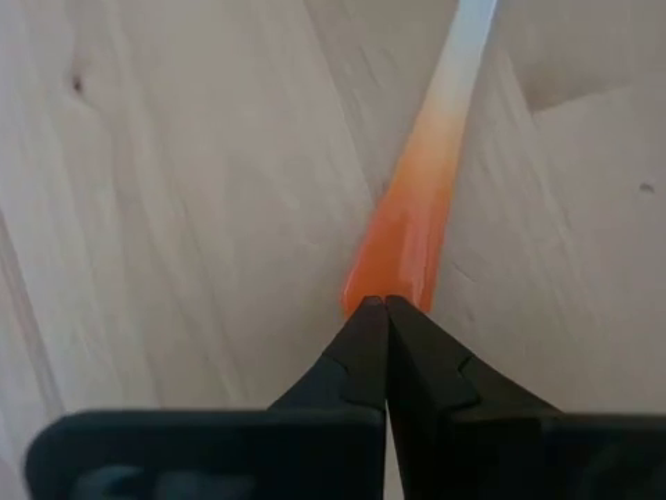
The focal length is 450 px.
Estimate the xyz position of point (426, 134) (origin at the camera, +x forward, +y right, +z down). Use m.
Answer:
(0.109, 0.023, -0.028)

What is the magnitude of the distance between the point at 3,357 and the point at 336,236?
8.6 centimetres

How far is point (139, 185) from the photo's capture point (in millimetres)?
110

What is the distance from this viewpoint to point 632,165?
105 millimetres

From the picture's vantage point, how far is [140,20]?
0.111m

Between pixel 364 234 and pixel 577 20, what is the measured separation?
7.3 cm

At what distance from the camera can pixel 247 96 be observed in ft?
0.358

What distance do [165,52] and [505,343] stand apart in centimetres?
10.7

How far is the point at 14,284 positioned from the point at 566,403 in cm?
13.6

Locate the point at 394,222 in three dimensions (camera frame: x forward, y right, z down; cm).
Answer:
(10.8, 1.5, -0.6)

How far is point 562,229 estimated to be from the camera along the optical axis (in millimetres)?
106

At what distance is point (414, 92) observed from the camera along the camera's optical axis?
0.109 metres

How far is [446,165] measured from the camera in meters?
0.108

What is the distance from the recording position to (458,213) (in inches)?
4.21

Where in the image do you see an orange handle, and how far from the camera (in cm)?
(414, 209), 10.8 cm
